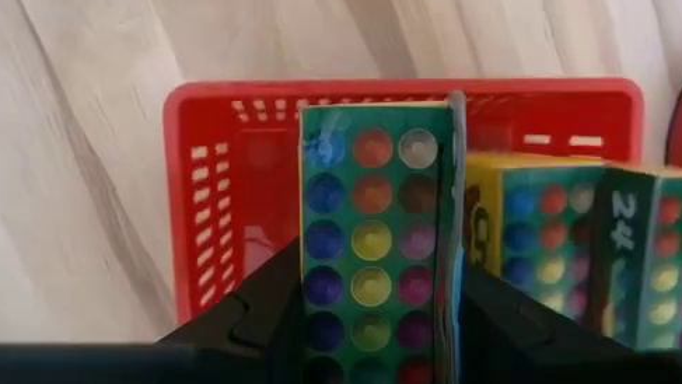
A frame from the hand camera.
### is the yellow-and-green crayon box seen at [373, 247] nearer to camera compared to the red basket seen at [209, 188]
Yes

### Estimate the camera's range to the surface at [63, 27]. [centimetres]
17 centimetres

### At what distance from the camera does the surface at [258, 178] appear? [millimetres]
188 millimetres

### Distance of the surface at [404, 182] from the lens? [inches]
3 inches

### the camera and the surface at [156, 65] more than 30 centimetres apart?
No

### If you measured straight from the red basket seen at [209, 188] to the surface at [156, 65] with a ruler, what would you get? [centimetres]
6 centimetres

